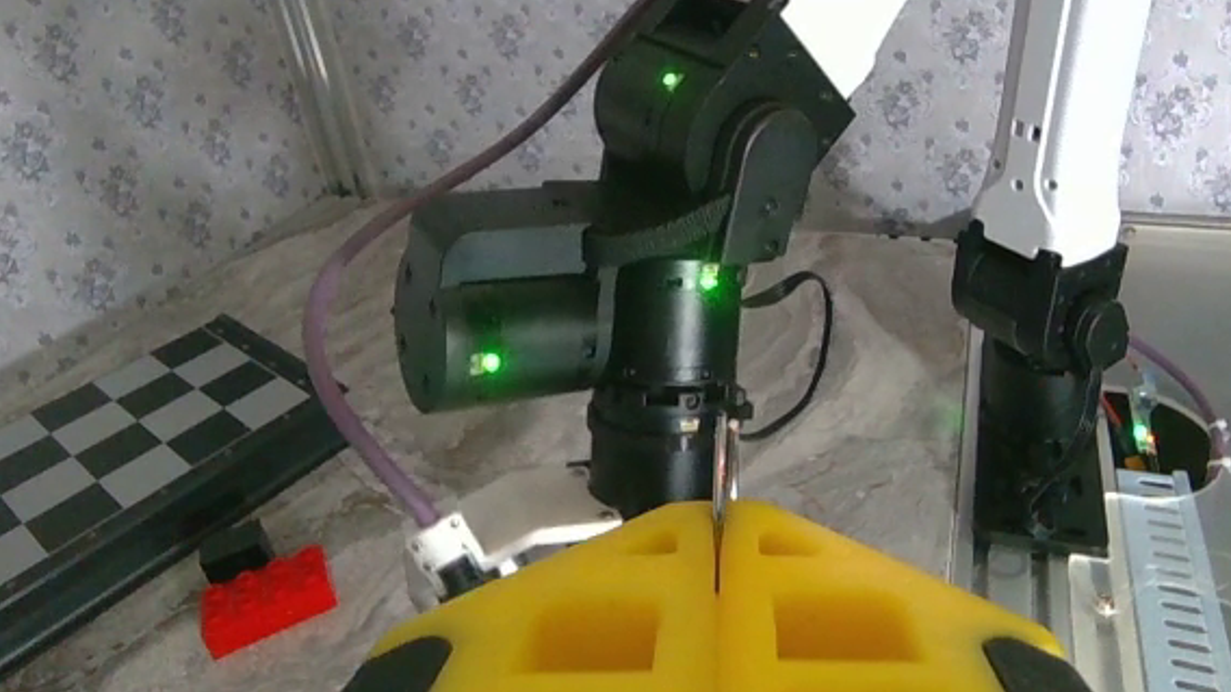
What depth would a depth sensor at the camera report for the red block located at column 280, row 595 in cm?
45.3 centimeters.
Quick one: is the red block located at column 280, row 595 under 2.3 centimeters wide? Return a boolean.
False
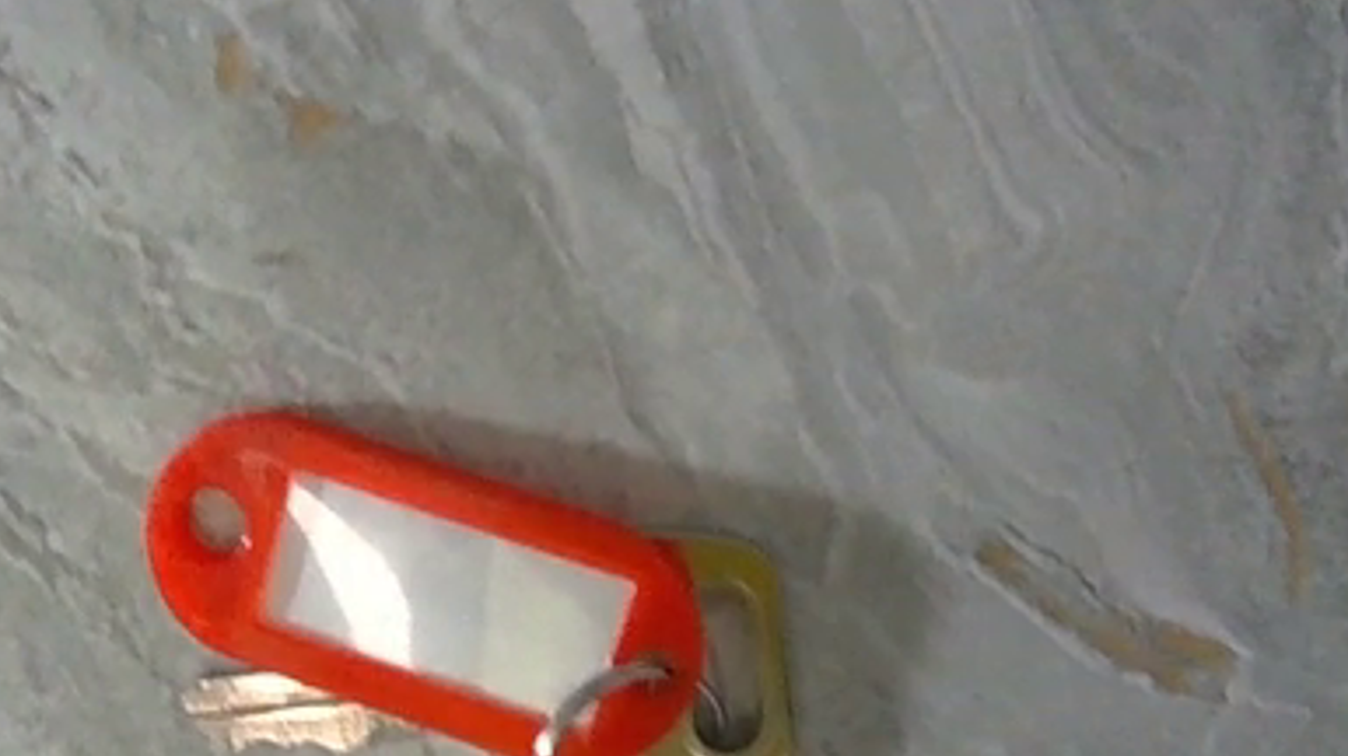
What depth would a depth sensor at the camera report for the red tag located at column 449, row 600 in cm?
11.7 centimeters.
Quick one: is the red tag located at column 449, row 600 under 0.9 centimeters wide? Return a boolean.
False
